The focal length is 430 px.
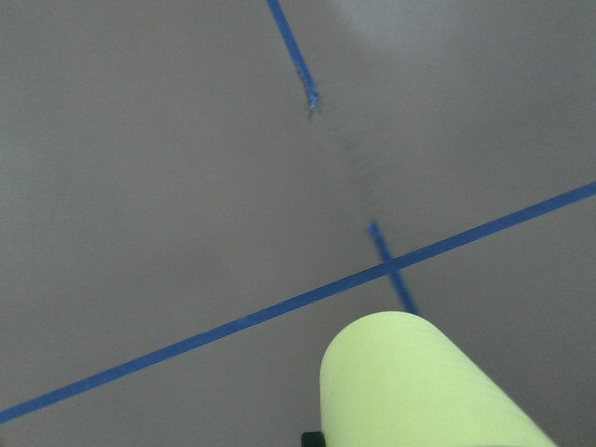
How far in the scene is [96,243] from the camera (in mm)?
383

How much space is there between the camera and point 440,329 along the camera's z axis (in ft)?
1.159

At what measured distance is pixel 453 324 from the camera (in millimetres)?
352

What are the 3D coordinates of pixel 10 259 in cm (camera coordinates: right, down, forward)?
(-25.7, 3.0, 38.6)

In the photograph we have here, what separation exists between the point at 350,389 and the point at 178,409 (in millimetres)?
258

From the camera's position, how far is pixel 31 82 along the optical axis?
0.410 meters

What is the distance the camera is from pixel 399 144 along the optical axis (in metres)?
0.379

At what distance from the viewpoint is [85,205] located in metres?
0.389

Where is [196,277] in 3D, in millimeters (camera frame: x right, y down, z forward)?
(-87, 44, 374)

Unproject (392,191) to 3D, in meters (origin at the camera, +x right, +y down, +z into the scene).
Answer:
(0.081, -0.030, 0.373)

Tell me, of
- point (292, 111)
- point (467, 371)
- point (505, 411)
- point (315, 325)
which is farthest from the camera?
point (292, 111)

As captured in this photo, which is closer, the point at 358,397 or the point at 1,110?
the point at 358,397

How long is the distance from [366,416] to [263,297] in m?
0.240

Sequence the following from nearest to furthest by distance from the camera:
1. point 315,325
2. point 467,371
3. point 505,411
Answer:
point 505,411
point 467,371
point 315,325

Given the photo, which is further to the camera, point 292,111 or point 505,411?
point 292,111

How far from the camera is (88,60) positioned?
1.343 ft

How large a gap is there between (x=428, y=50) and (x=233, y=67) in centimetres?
17.8

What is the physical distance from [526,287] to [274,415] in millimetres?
231

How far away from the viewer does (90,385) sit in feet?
1.200

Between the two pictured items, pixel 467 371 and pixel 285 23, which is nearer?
pixel 467 371

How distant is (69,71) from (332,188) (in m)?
0.274

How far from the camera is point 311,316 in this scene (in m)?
0.362

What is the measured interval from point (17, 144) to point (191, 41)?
0.189 metres
